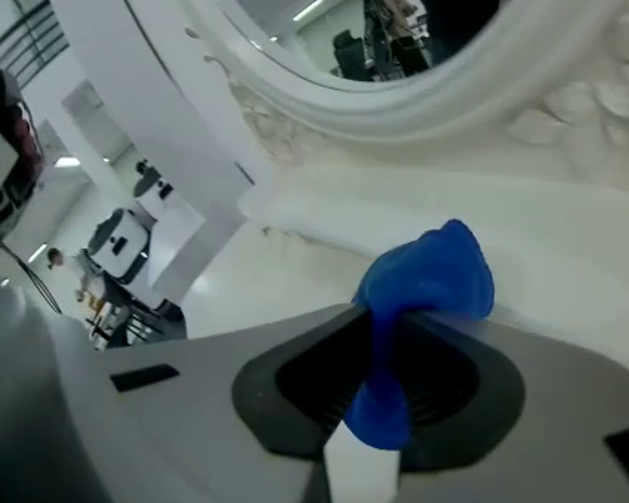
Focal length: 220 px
Operator: Looking from the camera, how much further away is pixel <361, 104> than the cloth at pixel <422, 278>? Report lengths in inches. Answer in a sentence.
Robot: That's about 3.8 inches.
Operator: For this image, is the camera closer to pixel <381, 151> or not, when compared with pixel <554, 151>?
Robot: Nope.
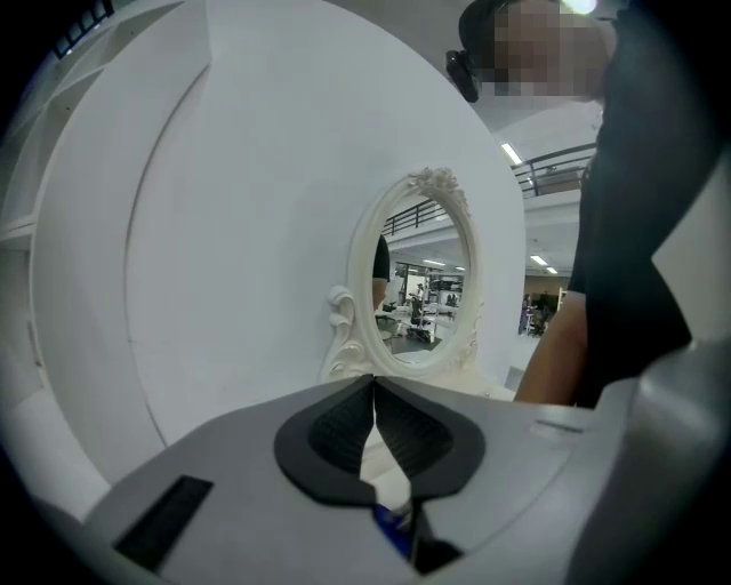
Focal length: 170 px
Operator: Looking from the camera, how much further away is pixel <356, 184> than pixel <231, 304>? Report lengths in inches. Answer in a sentence.
Robot: That's about 3.3 inches.
Operator: For this image, is the camera closer to pixel <449, 369> or not, when compared with pixel <273, 159>?
Robot: Nope.
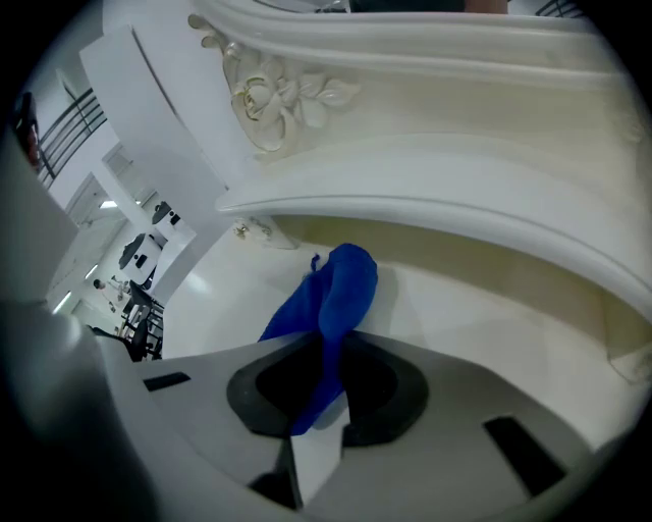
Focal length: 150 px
Operator: Looking from the camera, how much further away is pixel <205, 323> than the cloth at pixel <342, 292>? Report lengths in inches. Answer in a sentence.
Robot: That's about 3.6 inches.
Operator: For this image, is the camera closer to pixel <367, 232> or not, when compared with pixel <206, 277>?
Robot: Yep.
